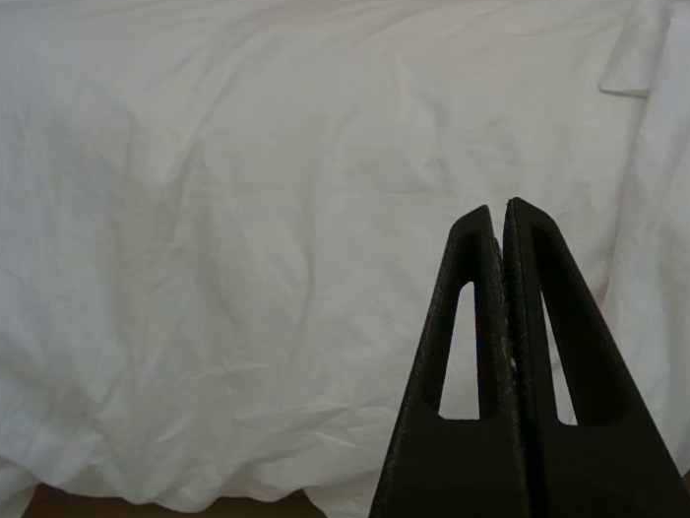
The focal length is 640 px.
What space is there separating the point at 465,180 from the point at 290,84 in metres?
0.160

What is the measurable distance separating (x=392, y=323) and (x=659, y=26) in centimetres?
32.2

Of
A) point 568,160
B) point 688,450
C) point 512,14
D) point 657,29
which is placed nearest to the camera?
point 688,450

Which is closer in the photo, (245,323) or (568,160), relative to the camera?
(568,160)

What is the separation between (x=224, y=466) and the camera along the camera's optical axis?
1.766 feet

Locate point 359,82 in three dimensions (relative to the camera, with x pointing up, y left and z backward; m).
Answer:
(0.139, -0.014, -0.503)

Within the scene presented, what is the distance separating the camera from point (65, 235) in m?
0.542

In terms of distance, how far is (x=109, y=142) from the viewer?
52.6cm

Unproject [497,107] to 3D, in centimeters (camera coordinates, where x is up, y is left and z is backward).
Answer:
(11.5, -11.7, -47.1)

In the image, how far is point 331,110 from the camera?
49.4cm

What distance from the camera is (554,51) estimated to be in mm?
497

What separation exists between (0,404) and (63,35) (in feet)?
1.050

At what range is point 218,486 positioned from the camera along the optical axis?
553 millimetres

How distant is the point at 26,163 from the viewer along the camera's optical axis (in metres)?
0.550

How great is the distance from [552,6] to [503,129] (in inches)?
7.10

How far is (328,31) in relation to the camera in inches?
21.51

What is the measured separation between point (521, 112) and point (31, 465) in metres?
0.512

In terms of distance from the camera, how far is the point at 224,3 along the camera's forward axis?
64.3 cm

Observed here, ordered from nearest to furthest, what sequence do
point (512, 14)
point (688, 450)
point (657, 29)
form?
point (688, 450), point (657, 29), point (512, 14)

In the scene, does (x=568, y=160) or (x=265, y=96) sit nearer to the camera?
(x=568, y=160)

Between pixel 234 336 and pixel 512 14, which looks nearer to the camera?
pixel 234 336

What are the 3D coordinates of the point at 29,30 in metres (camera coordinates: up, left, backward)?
(0.205, 0.277, -0.613)

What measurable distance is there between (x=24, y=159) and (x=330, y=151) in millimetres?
252
